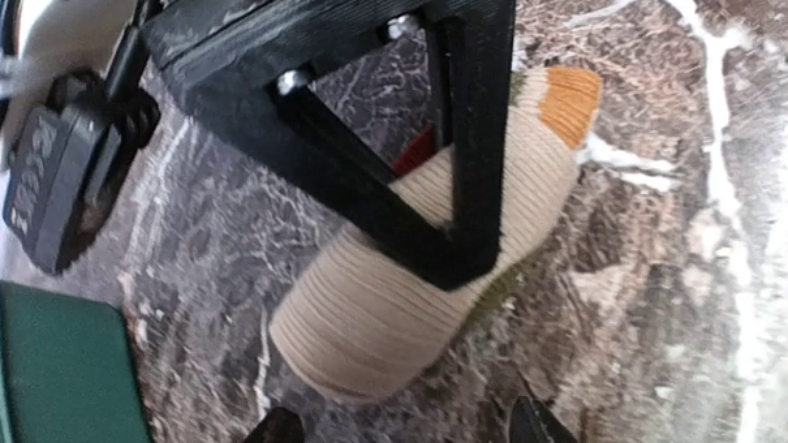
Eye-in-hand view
Would tapping the green bin at (x=70, y=438) from the right move it closer to the middle of the image?
a. no
b. yes
a
Say someone nudges the green bin at (x=70, y=438) straight toward the middle of the picture. Would it slide right or left?
a. left
b. right
b
